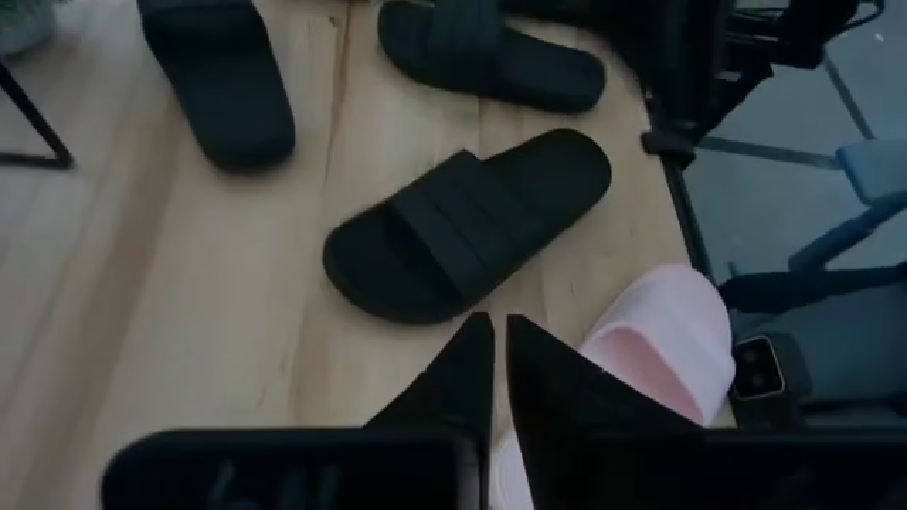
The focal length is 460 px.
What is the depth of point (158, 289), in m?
0.318
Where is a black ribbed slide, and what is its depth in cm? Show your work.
Pixel: (451, 44)
Endpoints: (378, 26), (605, 73)
Apparent size = √((605 - 378)² + (73 - 26)²) = 232 px
Actual size ≈ 25.0 cm
Distance = focal length × actual size / apparent size = 460 × 25.0 / 232 = 49.6 cm
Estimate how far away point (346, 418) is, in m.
0.305
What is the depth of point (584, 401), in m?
0.065
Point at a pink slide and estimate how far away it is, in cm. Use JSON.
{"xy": [659, 339], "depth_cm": 32.9}
